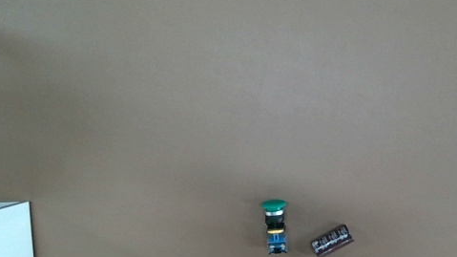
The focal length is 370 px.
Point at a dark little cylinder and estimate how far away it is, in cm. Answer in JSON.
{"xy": [332, 241], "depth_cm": 56.8}
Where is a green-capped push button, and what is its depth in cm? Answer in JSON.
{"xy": [275, 227], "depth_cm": 55.7}
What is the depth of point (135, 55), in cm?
56.8
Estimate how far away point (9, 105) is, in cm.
57.9
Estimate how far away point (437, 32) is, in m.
0.556
